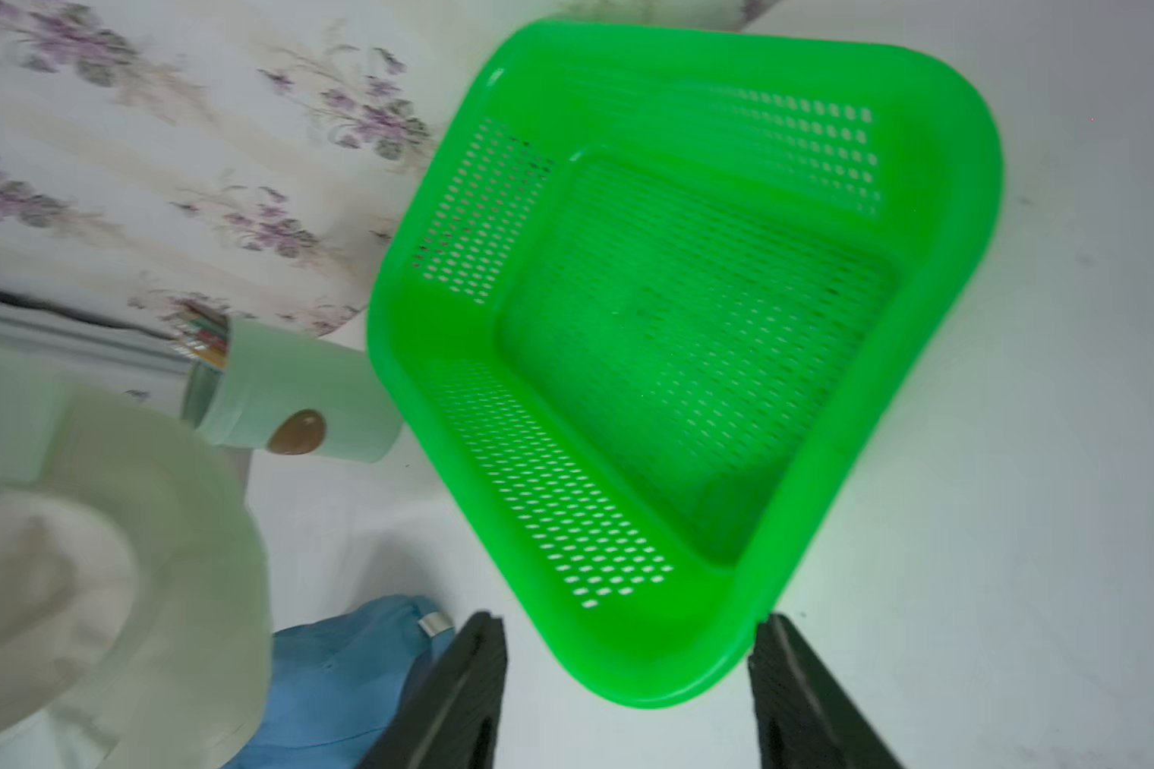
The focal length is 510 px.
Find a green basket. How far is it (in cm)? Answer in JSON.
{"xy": [691, 243], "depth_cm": 35.1}
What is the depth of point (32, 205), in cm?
50.5
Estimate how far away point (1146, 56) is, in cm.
22.6
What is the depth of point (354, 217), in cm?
55.7
